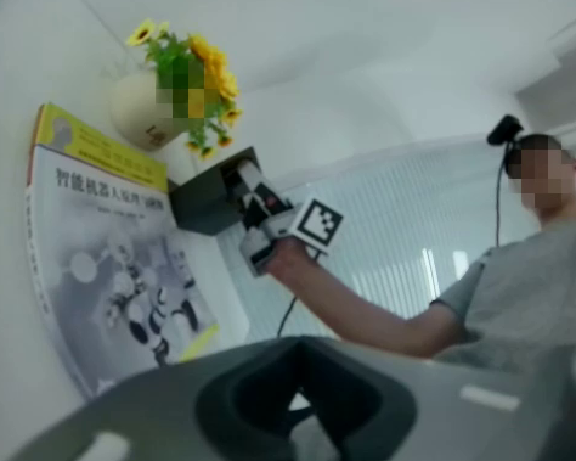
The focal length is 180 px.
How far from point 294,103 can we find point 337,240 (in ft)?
1.43

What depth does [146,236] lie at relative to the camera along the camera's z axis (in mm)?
178

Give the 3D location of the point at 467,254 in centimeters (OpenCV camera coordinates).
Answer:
(63.9, 7.3, 48.5)

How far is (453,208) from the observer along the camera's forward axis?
1.595ft

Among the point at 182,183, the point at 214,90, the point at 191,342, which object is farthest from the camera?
the point at 182,183

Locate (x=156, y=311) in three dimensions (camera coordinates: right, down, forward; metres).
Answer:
(-0.131, 0.077, 0.149)

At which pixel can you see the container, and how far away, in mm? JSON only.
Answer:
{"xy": [199, 201], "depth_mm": 268}

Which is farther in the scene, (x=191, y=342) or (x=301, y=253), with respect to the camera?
(x=301, y=253)

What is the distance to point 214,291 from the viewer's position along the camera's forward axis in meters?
0.33

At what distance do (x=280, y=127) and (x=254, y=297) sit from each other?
0.46 meters

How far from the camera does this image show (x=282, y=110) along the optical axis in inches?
18.45

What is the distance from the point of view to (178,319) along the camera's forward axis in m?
0.17

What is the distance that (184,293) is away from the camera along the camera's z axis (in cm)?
20.6

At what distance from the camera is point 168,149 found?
0.32 metres

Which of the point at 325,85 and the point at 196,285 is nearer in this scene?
the point at 196,285

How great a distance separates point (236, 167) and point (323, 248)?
0.19 meters

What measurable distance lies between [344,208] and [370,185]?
0.10 m

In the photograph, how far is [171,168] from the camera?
324 millimetres

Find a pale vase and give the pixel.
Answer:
[144, 111]
